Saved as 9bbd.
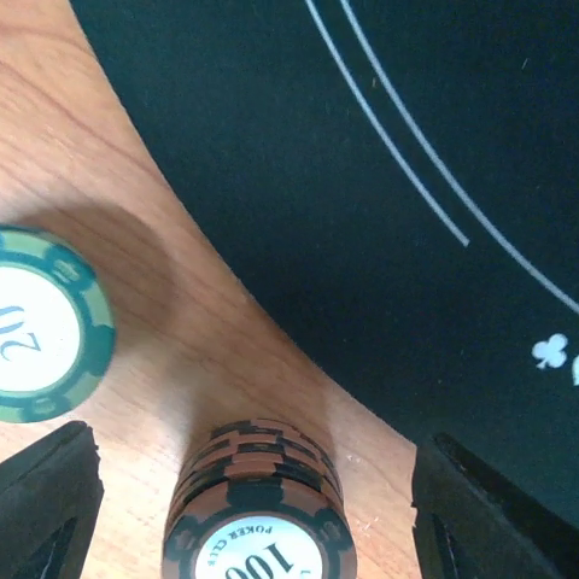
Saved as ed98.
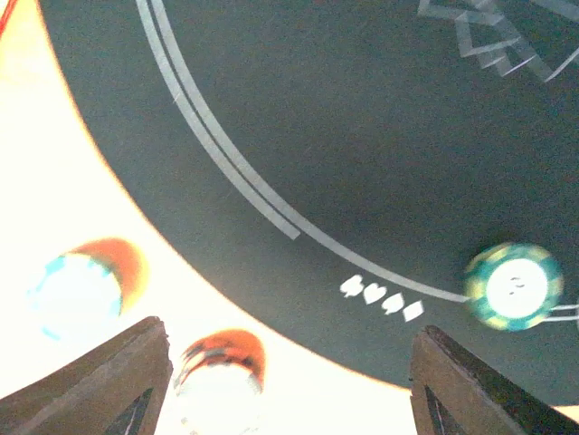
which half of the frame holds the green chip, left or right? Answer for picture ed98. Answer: Right.
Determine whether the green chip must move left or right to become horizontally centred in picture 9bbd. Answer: Right.
